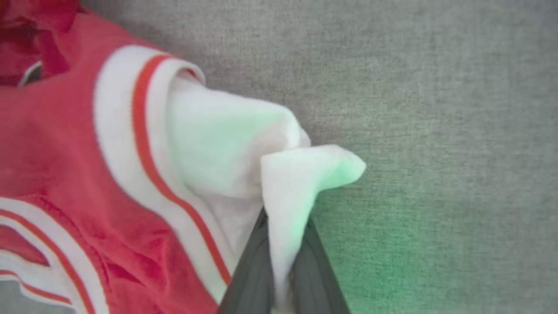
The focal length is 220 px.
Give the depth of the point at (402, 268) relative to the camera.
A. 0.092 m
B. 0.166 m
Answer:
A. 0.092 m
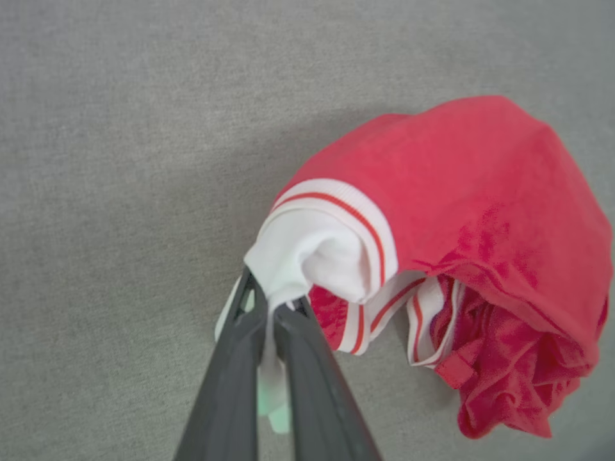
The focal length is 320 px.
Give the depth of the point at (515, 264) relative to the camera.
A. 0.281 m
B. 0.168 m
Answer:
B. 0.168 m
